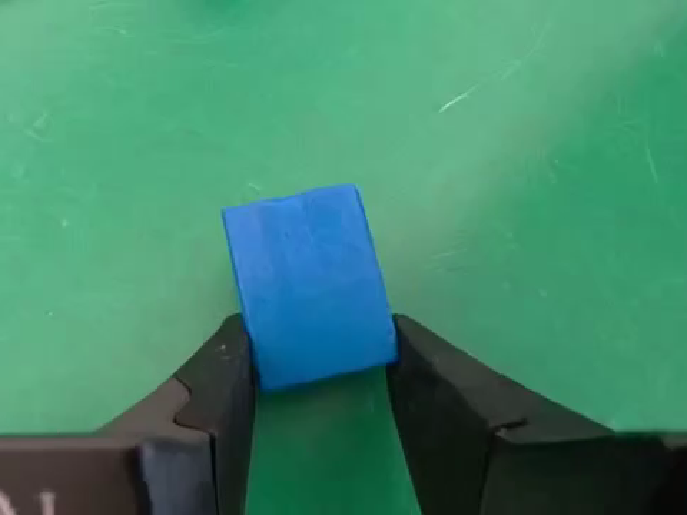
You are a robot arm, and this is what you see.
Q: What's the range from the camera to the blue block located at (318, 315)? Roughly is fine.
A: approx. 0.09m
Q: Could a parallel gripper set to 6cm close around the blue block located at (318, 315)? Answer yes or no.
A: yes
